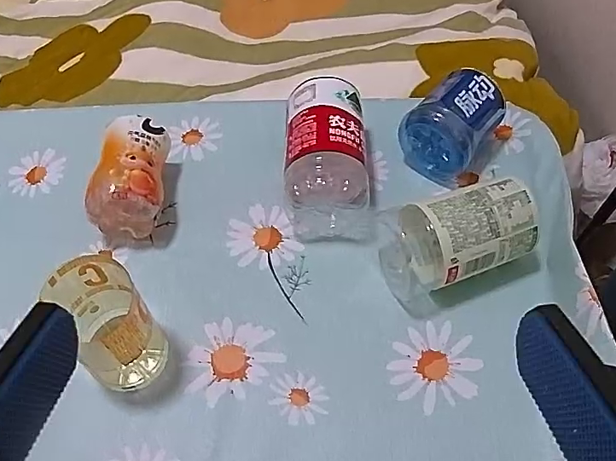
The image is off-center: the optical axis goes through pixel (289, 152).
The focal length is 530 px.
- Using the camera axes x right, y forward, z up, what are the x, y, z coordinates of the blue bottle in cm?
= (12.0, 40.0, 2.3)
